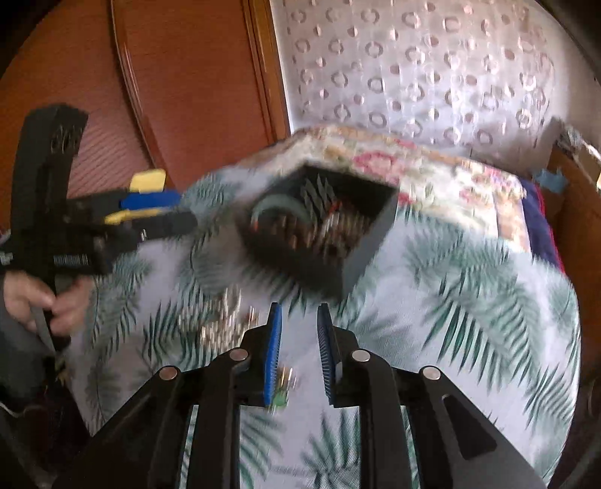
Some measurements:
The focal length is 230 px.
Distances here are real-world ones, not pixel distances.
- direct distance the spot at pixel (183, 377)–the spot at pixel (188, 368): 143 millimetres.
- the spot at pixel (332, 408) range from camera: 143 millimetres.
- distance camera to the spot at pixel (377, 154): 1026 millimetres.
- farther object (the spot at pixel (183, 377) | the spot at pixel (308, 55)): The spot at pixel (308, 55).
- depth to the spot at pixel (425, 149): 1034 millimetres.
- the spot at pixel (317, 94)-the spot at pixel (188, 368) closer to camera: The spot at pixel (188, 368).
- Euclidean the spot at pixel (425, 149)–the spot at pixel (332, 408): 1303 millimetres.
